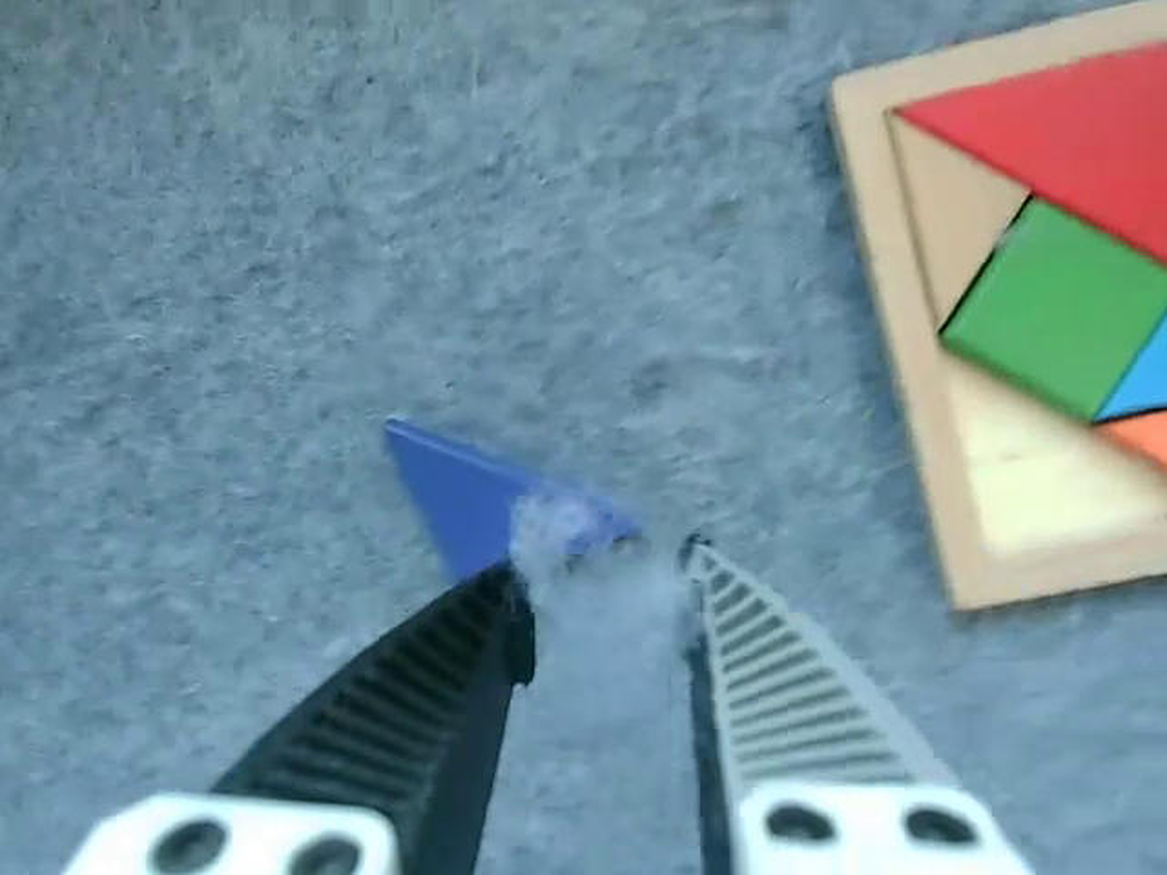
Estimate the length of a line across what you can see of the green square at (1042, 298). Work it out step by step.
Physical size ≈ 3.5 cm
Edges: (986, 264), (1135, 356)
Size in the image = √((1135 − 986)² + (356 − 264)²) = 175 px
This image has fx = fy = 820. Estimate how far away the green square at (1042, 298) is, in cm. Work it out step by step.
Distance from the camera = focal length × physical size / size in the image = 820 × 3.5 / 175 = 16.4 cm
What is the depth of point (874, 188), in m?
0.175
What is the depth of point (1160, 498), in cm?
17.8
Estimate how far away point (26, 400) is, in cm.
21.0
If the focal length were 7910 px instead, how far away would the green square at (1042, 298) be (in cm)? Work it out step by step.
Distance from the camera = focal length × physical size / size in the image = 7910 × 3.5 / 175 = 158.2 cm
